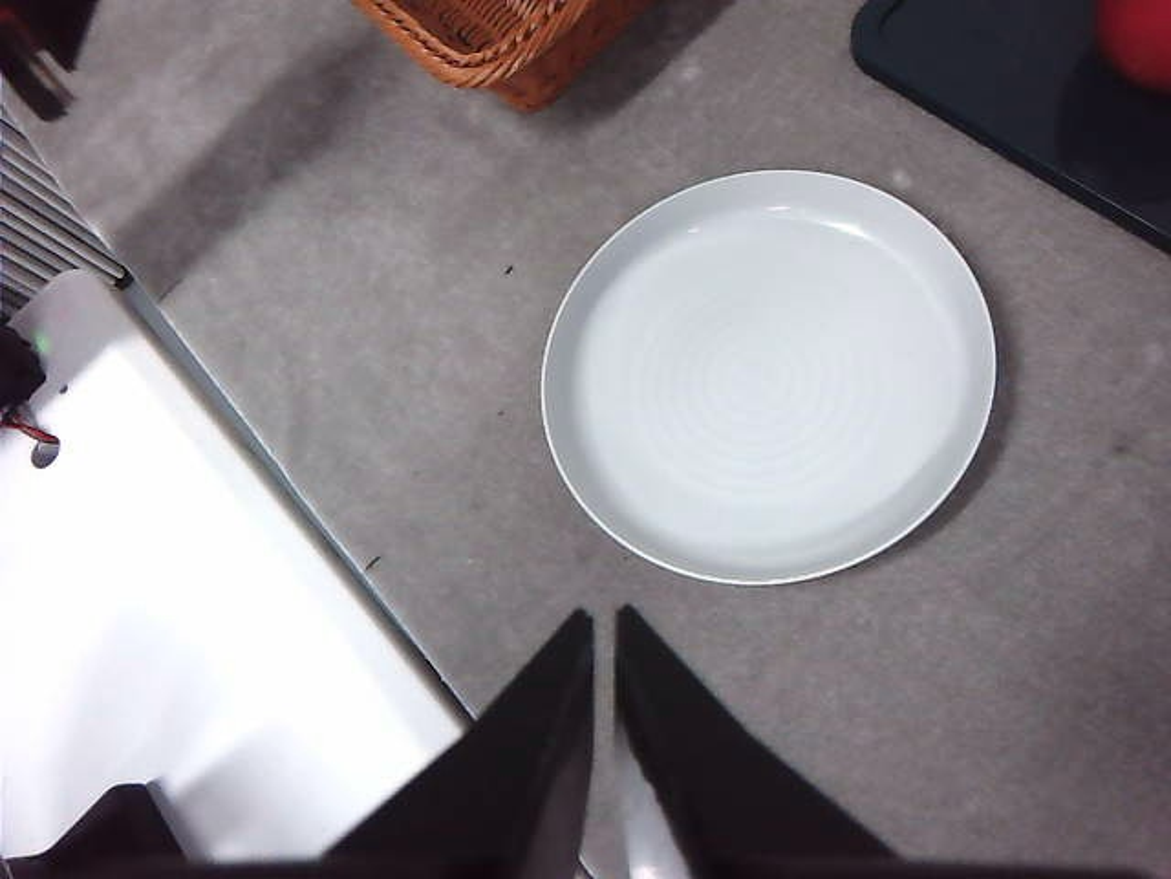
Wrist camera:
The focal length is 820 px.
### What's the minimum gripper opening that fits around the plate? Round it. Tell me briefly.
I'd say 0.18 meters.

### What distance is the plate from the camera at? Round it. Tell me briefly.
Close to 0.35 meters.

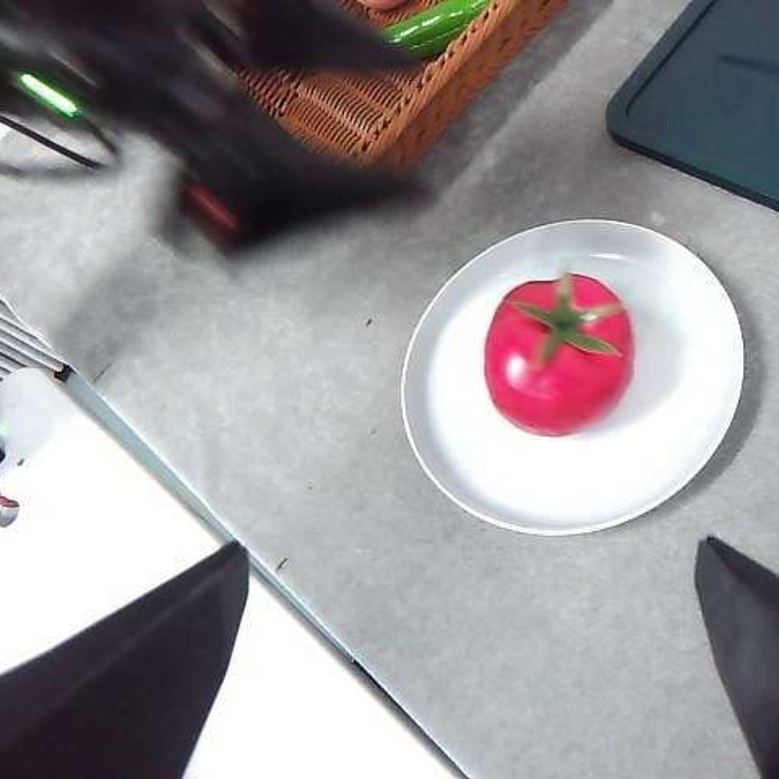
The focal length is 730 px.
### What's the minimum gripper opening that fits around the glossy red tomato? Round it. Tell me briefly.
I'd say 0.07 meters.

### What distance is the wicker basket from the camera at? Round it. Tell me briefly.
Close to 0.53 meters.

